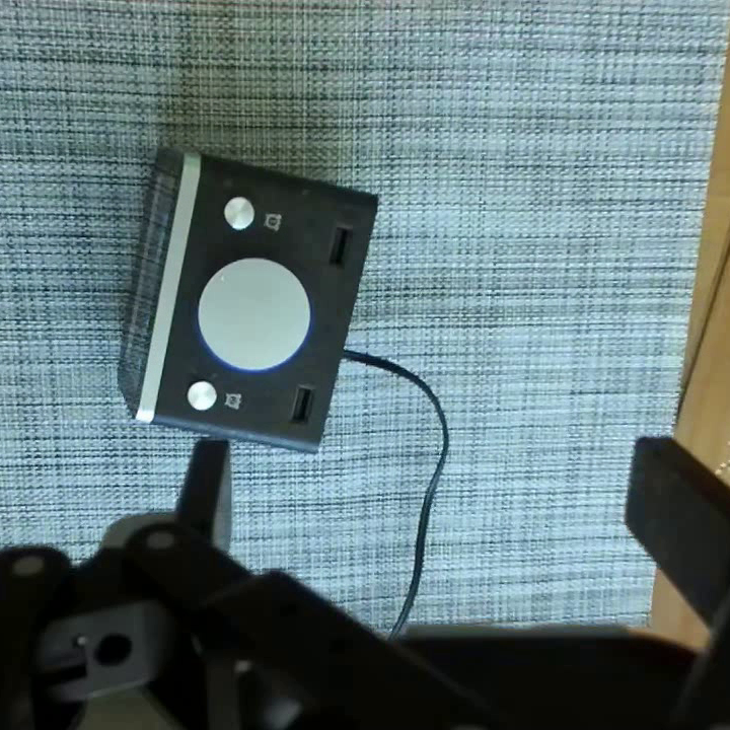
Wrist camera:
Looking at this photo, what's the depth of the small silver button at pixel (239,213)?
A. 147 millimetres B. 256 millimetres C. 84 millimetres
B.
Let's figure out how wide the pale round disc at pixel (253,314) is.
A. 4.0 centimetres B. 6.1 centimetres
A.
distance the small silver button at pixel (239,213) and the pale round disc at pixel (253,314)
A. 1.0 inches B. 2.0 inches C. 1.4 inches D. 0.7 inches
C.
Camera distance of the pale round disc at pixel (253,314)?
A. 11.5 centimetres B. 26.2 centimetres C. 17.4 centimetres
B.
